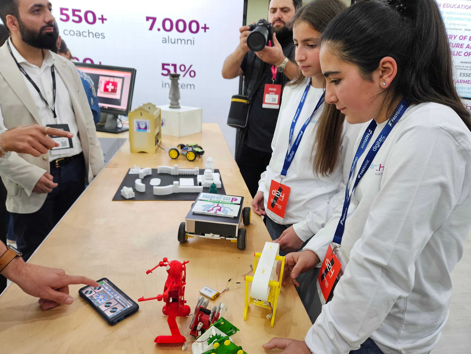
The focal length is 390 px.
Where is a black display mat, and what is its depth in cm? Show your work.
Location: (163, 182)
Endpoints: (118, 188), (223, 185)
Span in the image = √((223 − 118)² + (188 − 185)²) = 105 px
Actual span ≈ 40.7 cm
Depth = focal length × actual span ÷ span in the image = 390 × 40.7 ÷ 105 = 151.2 cm
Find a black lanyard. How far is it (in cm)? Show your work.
Location: (34, 84)
Endpoints: (6, 40), (56, 120)
Span in the image = √((56 − 6)² + (120 − 40)²) = 94 px
Actual span ≈ 36.9 cm
Depth = focal length × actual span ÷ span in the image = 390 × 36.9 ÷ 94 = 153.1 cm
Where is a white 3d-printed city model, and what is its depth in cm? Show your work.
Location: (176, 184)
Endpoints: (123, 187), (220, 175)
Span in the image = √((220 − 123)² + (187 − 175)²) = 98 px
Actual span ≈ 38.7 cm
Depth = focal length × actual span ÷ span in the image = 390 × 38.7 ÷ 98 = 154.0 cm
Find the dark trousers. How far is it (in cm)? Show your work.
Location: (51, 207)
Endpoints: (19, 249), (84, 160)
Span in the image = √((84 − 19)² + (249 − 160)²) = 110 px
Actual span ≈ 46.0 cm
Depth = focal length × actual span ÷ span in the image = 390 × 46.0 ÷ 110 = 163.1 cm
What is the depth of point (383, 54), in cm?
80.8
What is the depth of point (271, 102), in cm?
177.9
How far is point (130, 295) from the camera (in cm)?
97.3
